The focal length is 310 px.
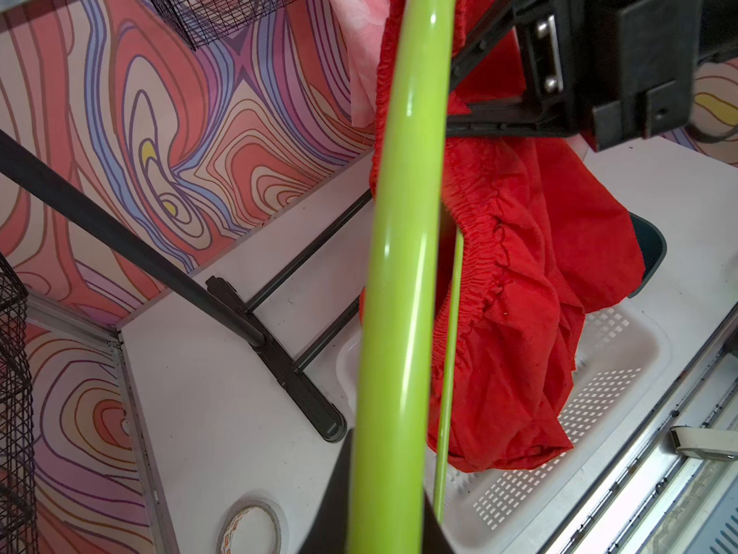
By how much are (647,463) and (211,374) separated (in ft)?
2.170

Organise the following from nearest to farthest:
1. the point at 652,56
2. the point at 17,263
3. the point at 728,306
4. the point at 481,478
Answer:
the point at 652,56
the point at 481,478
the point at 728,306
the point at 17,263

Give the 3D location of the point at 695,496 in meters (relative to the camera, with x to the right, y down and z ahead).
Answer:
(0.390, 0.245, 0.367)

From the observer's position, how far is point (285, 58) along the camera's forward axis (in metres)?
0.592

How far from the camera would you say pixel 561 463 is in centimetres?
32.4

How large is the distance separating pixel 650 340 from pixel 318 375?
1.511 ft

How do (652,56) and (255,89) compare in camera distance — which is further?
(255,89)

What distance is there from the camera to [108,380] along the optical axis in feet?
2.007

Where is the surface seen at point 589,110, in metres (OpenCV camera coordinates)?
(0.089, -0.063, 0.123)

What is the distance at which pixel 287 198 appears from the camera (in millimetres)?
768

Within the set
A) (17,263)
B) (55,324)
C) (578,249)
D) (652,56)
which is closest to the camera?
(652,56)

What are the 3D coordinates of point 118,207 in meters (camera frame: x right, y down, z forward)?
(-0.452, -0.118, 0.562)

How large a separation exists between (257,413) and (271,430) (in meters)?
0.039

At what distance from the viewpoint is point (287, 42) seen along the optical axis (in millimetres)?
580

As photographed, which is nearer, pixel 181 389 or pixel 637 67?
pixel 637 67

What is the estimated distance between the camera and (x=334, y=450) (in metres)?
0.465

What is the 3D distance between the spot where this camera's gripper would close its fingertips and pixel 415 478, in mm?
43

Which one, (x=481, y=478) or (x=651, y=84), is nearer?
(x=651, y=84)

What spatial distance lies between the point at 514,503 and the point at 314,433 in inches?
11.15

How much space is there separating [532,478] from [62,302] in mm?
815

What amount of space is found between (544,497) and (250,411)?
16.77 inches

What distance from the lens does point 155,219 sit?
61.2 cm

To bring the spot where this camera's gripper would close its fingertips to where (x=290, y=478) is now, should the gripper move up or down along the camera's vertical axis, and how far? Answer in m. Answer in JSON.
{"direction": "down", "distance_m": 0.227}

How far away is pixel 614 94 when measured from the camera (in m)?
0.117

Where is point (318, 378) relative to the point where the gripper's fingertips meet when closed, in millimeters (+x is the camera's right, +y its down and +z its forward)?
(-85, 111, 430)

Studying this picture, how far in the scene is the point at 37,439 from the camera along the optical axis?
1.429 ft

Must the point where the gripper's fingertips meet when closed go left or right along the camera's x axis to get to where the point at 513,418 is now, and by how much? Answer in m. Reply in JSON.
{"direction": "right", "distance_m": 0.096}
